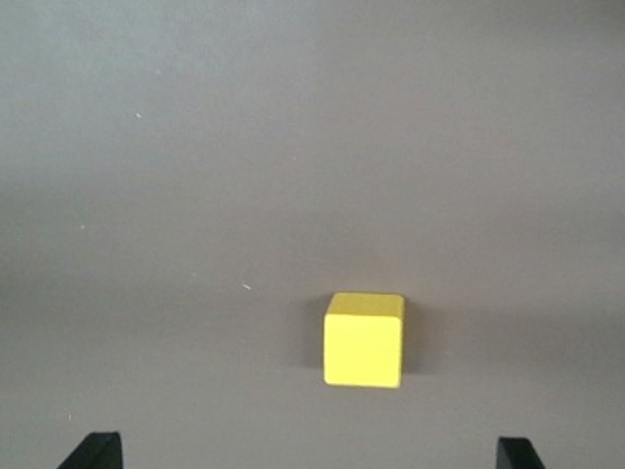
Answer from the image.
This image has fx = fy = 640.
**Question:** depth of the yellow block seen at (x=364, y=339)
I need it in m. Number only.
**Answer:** 0.417

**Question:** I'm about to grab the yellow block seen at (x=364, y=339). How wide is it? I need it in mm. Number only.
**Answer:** 53

